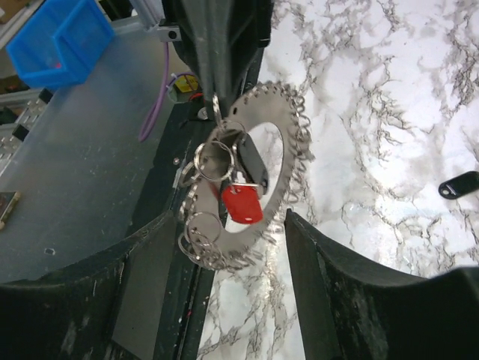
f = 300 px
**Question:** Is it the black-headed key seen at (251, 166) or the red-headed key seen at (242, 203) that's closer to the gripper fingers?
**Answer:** the red-headed key

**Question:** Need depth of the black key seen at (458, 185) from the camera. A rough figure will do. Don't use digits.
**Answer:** three hundred twenty-two millimetres

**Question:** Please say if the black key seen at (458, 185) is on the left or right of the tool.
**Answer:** right

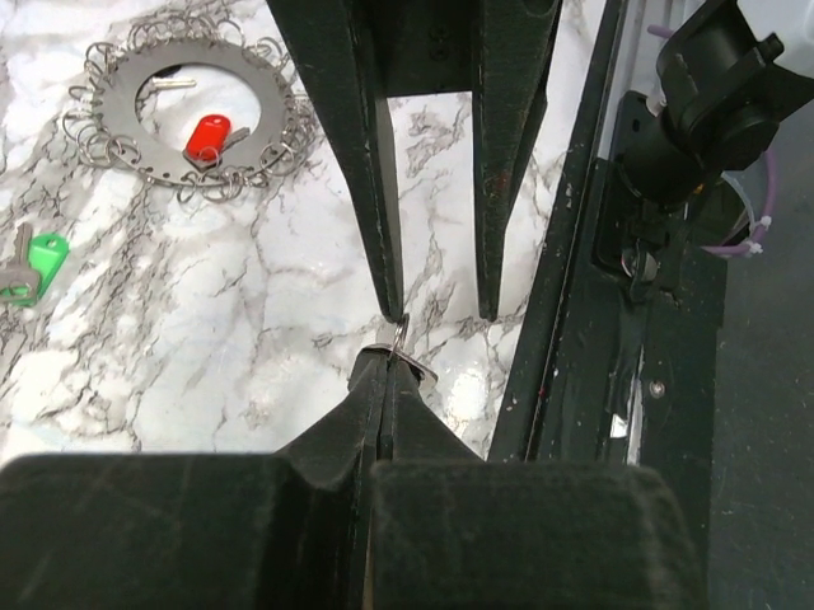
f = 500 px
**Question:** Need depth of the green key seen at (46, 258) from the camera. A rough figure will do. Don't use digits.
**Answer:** three hundred millimetres

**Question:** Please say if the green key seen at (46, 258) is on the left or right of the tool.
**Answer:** left

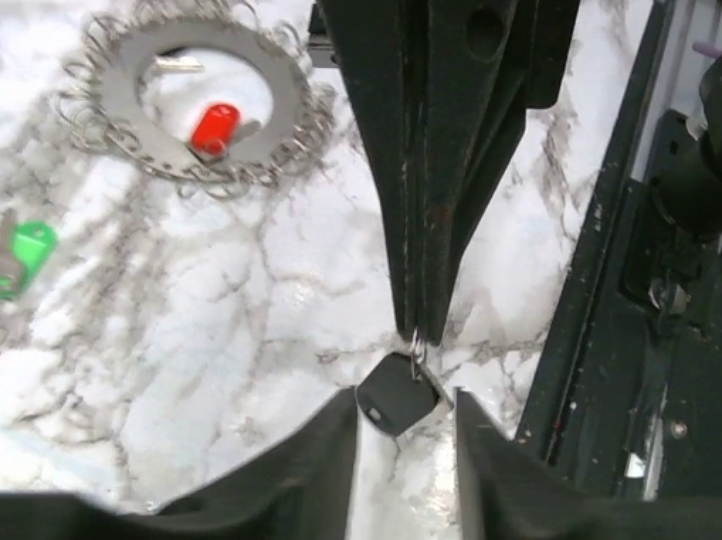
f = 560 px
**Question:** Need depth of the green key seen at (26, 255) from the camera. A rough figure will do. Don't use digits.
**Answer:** three hundred four millimetres

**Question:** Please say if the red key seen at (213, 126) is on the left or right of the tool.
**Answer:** left

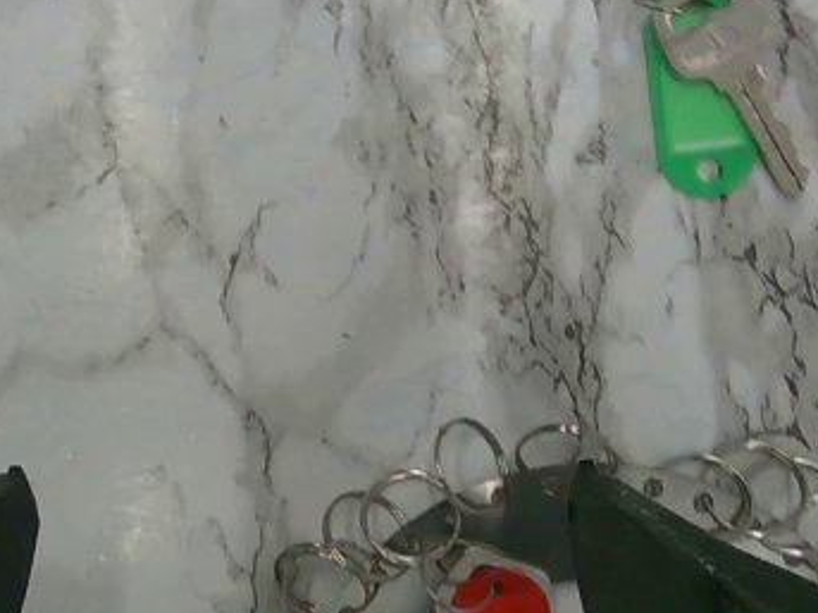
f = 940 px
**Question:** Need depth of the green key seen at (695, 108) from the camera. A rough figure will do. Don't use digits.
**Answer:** two hundred fourteen millimetres

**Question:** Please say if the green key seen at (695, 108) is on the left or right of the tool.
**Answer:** right

